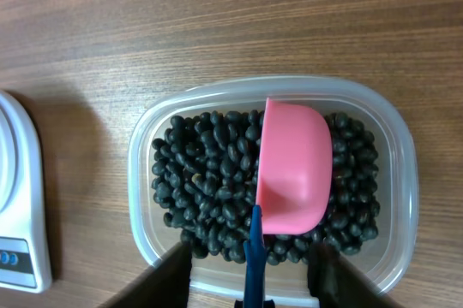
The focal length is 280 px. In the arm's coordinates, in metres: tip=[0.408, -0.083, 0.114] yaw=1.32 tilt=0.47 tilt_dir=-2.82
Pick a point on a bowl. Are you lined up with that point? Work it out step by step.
Bowl: pixel (330, 94)
Going straight down, the gripper lands at: (275, 225)
Gap right in the picture ≈ 0.023 m
Gap up in the picture ≈ 0.063 m
Picture right, in the arm's axes = (cos(yaw), sin(yaw)) = (cos(1.32), sin(1.32)) = (0.248, 0.969)
Picture up, in the arm's axes = (-sin(yaw), cos(yaw)) = (-0.969, 0.248)
Move = gap right × picture right + gap up × picture up = 0.023 × (0.248, 0.969) + 0.063 × (-0.969, 0.248) = (-0.055, 0.038) m
Goal = tip + move = (0.408, -0.083) + (-0.055, 0.038) = (0.353, -0.045) m
Length of the move = √((-0.055)² + 0.038²) = 0.067 m
Lined up (within 0.02 m)? 0.067 ≥ 0.02, so no
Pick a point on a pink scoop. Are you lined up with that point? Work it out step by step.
Pink scoop: pixel (294, 180)
Going straight down, the gripper lands at: (275, 225)
Gap right in the picture ≈ 0.009 m
Gap up in the picture ≈ 0.022 m
Picture right, in the arm's axes = (cos(yaw), sin(yaw)) = (cos(1.32), sin(1.32)) = (0.248, 0.969)
Picture up, in the arm's axes = (-sin(yaw), cos(yaw)) = (-0.969, 0.248)
Move = gap right × picture right + gap up × picture up = 0.009 × (0.248, 0.969) + 0.022 × (-0.969, 0.248) = (-0.019, 0.014) m
Goal = tip + move = (0.408, -0.083) + (-0.019, 0.014) = (0.389, -0.069) m
Length of the move = √((-0.019)² + 0.014²) = 0.024 m
Lined up (within 0.02 m)? 0.024 ≥ 0.02, so no
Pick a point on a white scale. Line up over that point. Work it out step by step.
White scale: pixel (15, 259)
Going straight down, the gripper lands at: (275, 225)
Gap right in the picture ≈ -0.294 m
Gap up in the picture ≈ -0.085 m
Picture right, in the arm's axes = (cos(yaw), sin(yaw)) = (cos(1.32), sin(1.32)) = (0.248, 0.969)
Picture up, in the arm's axes = (-sin(yaw), cos(yaw)) = (-0.969, 0.248)
Move = gap right × picture right + gap up × picture up = -0.294 × (0.248, 0.969) + (-0.085) × (-0.969, 0.248) = (0.009, -0.306) m
Goal = tip + move = (0.408, -0.083) + (0.009, -0.306) = (0.417, -0.389) m
Length of the move = √(0.009² + (-0.306)²) = 0.306 m
Lined up already (within 0.02 m)? 0.306 ≥ 0.02, so no
